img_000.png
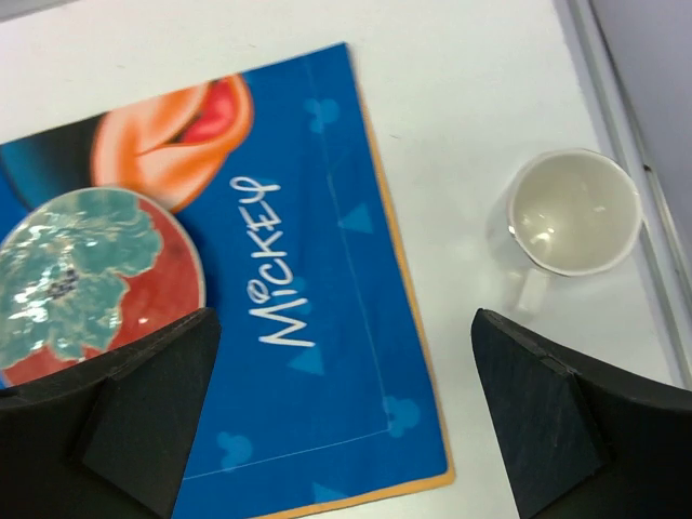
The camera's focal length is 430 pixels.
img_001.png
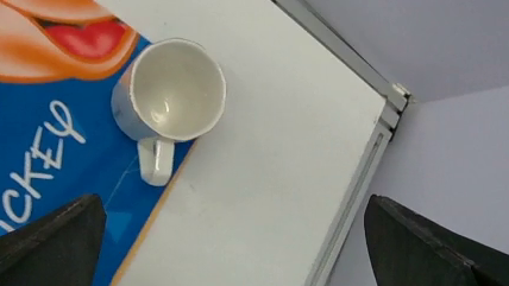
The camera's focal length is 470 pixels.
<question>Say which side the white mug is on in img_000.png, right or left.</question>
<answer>right</answer>
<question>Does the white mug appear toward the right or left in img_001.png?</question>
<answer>left</answer>
